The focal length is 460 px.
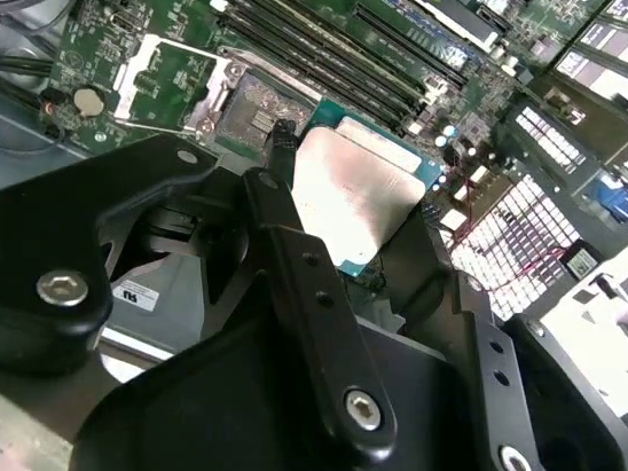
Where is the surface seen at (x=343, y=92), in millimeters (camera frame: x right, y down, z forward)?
(20, -99, 311)

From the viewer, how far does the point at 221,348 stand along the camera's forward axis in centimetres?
7.0

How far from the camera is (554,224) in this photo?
0.26 metres

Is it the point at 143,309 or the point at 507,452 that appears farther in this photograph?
the point at 143,309

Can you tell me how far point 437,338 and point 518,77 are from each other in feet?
0.86

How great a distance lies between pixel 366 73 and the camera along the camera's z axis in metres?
0.30

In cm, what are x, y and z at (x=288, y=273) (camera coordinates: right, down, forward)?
(-0.5, 0.7, 8.1)

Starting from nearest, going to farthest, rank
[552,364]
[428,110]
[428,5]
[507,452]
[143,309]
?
[507,452] → [552,364] → [428,5] → [143,309] → [428,110]

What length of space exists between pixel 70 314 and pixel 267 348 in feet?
0.10

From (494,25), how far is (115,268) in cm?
28.0

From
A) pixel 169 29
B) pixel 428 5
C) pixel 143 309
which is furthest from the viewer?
pixel 169 29

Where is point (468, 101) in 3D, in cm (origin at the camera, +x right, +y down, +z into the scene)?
(10.8, -9.4, 31.4)

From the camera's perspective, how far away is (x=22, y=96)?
329 mm

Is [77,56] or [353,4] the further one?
[77,56]

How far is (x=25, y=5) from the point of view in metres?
0.23

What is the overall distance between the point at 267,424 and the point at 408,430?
0.02 metres

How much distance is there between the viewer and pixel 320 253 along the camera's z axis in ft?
0.30

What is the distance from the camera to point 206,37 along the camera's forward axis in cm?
29.2

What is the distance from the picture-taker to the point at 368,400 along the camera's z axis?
0.213ft

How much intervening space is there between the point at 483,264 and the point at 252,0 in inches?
8.84

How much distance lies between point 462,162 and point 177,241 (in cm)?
27.7

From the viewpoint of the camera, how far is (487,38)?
0.749ft

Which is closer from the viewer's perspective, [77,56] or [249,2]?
[249,2]
